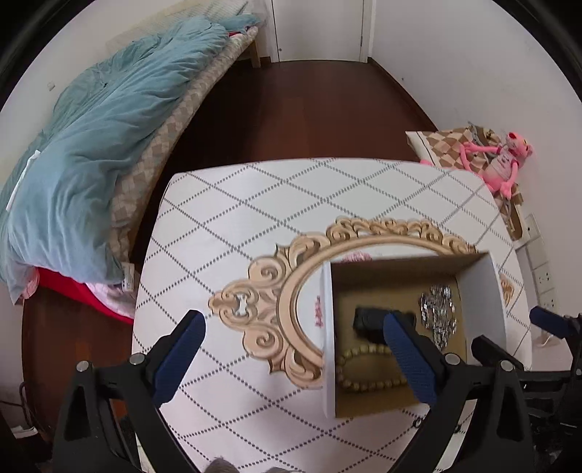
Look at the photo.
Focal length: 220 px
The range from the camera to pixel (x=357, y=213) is 11 in.
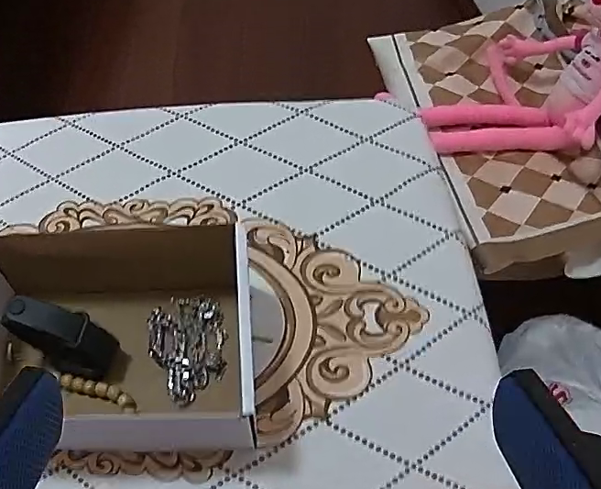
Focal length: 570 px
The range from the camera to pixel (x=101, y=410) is 13 in.
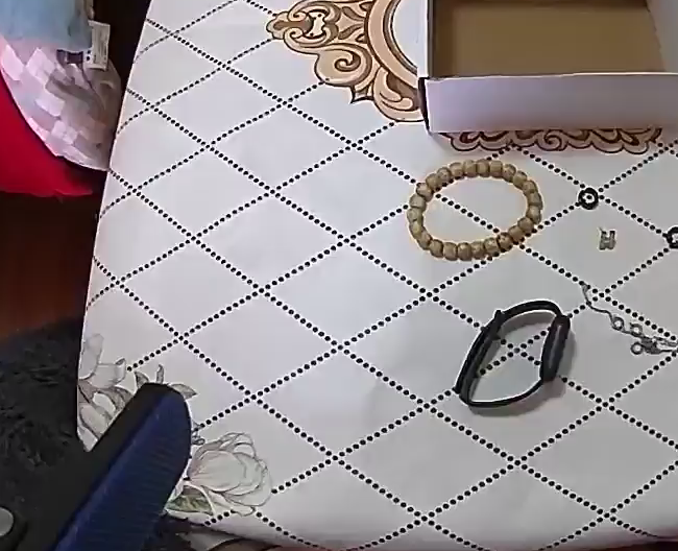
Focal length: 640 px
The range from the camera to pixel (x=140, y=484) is 4 in.
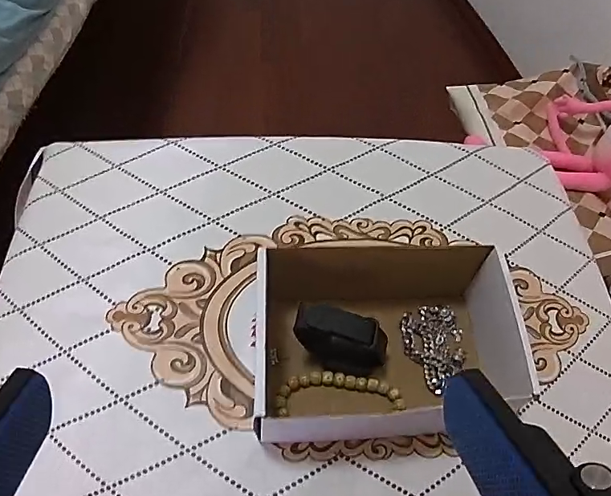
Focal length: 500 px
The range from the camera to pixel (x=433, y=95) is 52 in.
